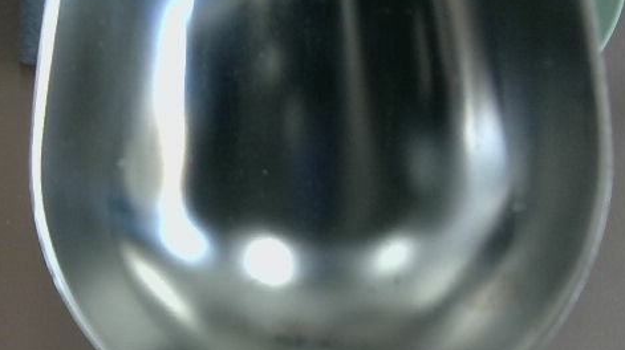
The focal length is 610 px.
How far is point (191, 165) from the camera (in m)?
0.100
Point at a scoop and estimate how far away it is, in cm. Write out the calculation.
Position in the image: (317, 167)
Endpoints: (47, 261), (593, 261)
Span in pixels = 593 - 47 = 546 px
True span ≈ 9.0 cm
Depth = focal length × true span / span in pixels = 610 × 9.0 / 546 = 10.1 cm
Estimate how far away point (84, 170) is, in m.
0.093
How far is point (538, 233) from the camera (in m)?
0.105
